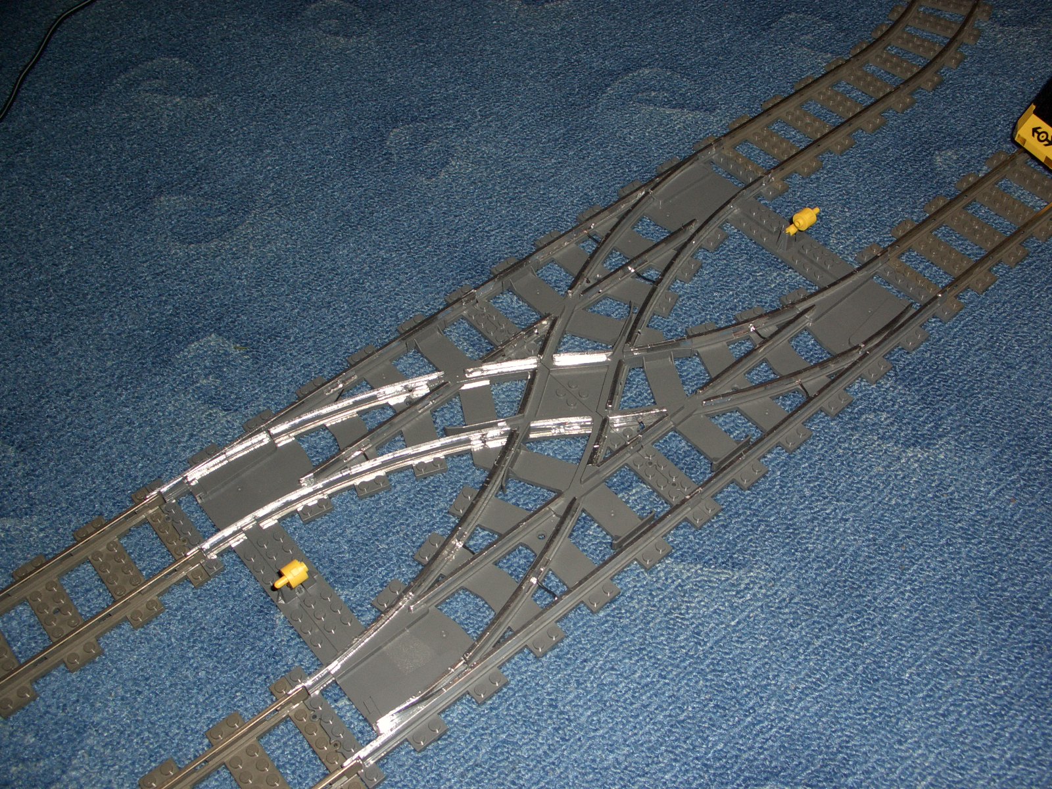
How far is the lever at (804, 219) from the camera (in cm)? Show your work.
Endpoints: (785, 232), (819, 208)
Physical size ≈ 2.4 cm
Size in the image = sqrt((819 - 785)^2 + (232 - 208)^2) = 42 px
Focal length ≈ 1000 px
Depth = focal length * physical size / size in the image = 1000 * 2.4 / 42 = 57.1 cm
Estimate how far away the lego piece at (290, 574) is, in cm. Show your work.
Endpoints: (273, 588), (306, 565)
Physical size ≈ 1.8 cm
Size in the image = sqrt((306 - 273)^2 + (588 - 565)^2) = 40 px
Depth = focal length * physical size / size in the image = 1000 * 1.8 / 40 = 45.0 cm
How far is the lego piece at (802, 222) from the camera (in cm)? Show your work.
Endpoints: (785, 232), (819, 208)
Physical size ≈ 2.3 cm
Size in the image = sqrt((819 - 785)^2 + (232 - 208)^2) = 42 px
Depth = focal length * physical size / size in the image = 1000 * 2.3 / 42 = 54.8 cm
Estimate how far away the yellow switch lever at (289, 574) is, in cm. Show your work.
Endpoints: (274, 588), (306, 565)
Physical size ≈ 1.8 cm
Size in the image = sqrt((306 - 274)^2 + (588 - 565)^2) = 39 px
Depth = focal length * physical size / size in the image = 1000 * 1.8 / 39 = 46.2 cm
